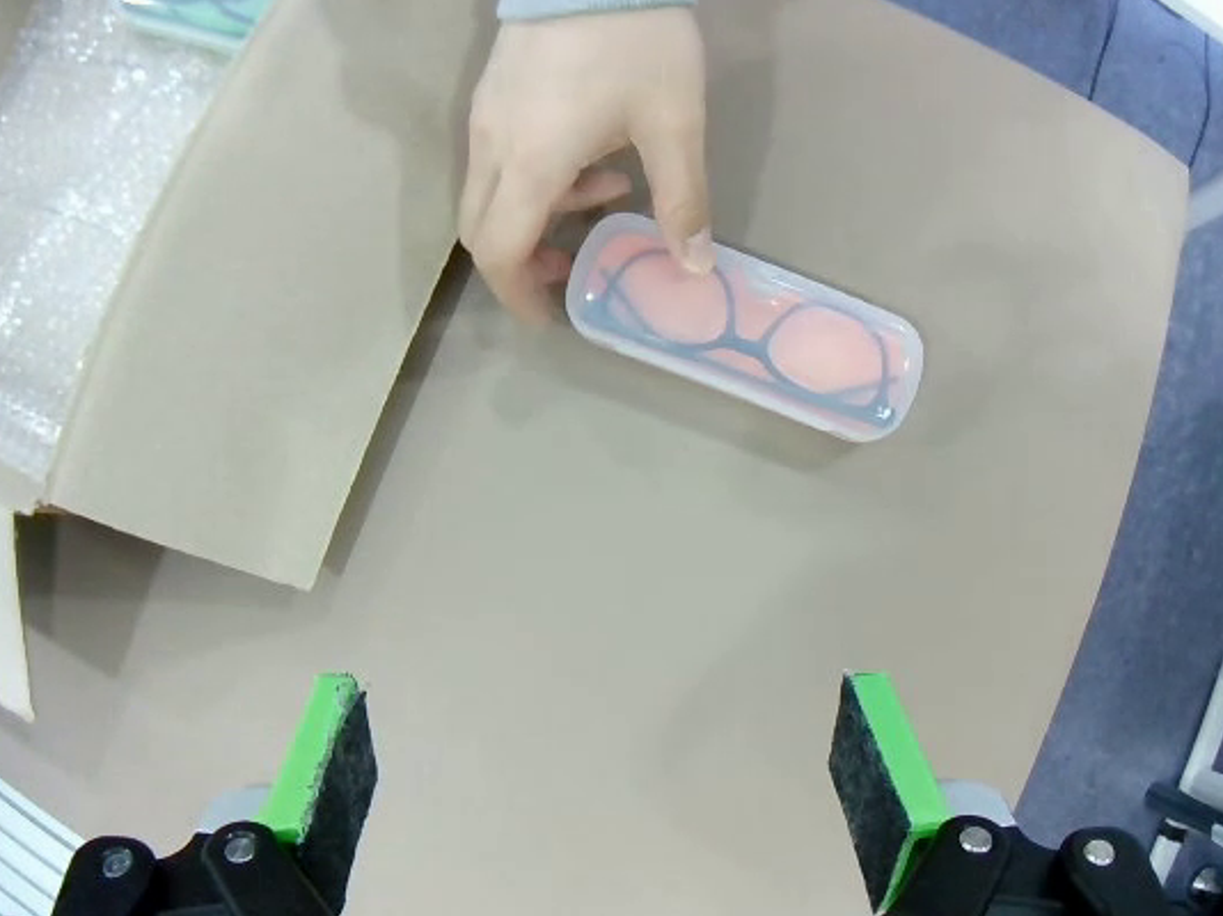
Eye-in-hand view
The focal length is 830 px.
the pink case at (747, 346) measured length - 165 mm
distance camera to the pink case at (747, 346) - 360 mm
the pink case at (747, 346) width estimate - 63 mm
